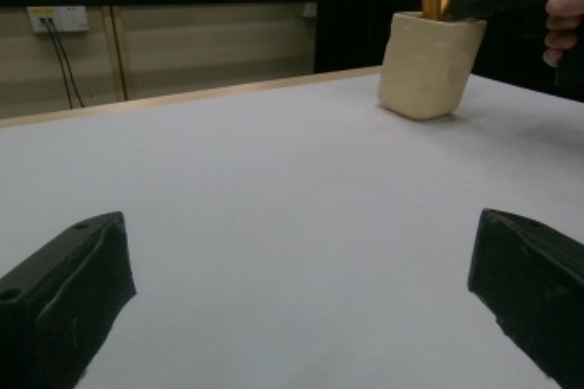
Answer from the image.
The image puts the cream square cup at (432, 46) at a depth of 386 mm.
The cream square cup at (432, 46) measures 99 mm across.
